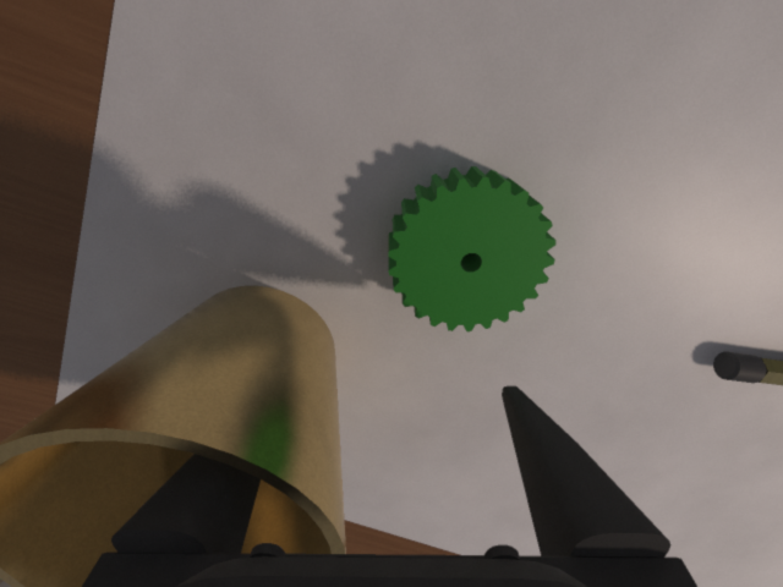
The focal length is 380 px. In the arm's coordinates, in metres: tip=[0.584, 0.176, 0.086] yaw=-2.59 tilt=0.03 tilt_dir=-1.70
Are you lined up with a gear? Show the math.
Gear: at (461, 231)
Going straight down, the gripper lands at: (391, 317)
Error right in the image ≈ 0.021 m
Error up in the image ≈ 0.039 m
Image right, in the arm's axes = (cos(yaw), sin(yaw)) = (cos(-2.59), sin(-2.59)) = (-0.852, -0.524)
Image up, in the arm's axes = (-sin(yaw), cos(yaw)) = (0.524, -0.852)
Move = error right × image right + error up × image up = 0.021 × (-0.852, -0.524) + 0.039 × (0.524, -0.852) = (0.003, -0.044) m
New position = tip + move = (0.584, 0.176) + (0.003, -0.044) = (0.587, 0.132) m
Length of the move = √(0.003² + (-0.044)²) = 0.044 m
Lined up (within 0.02 m)? 0.044 ≥ 0.02, so no
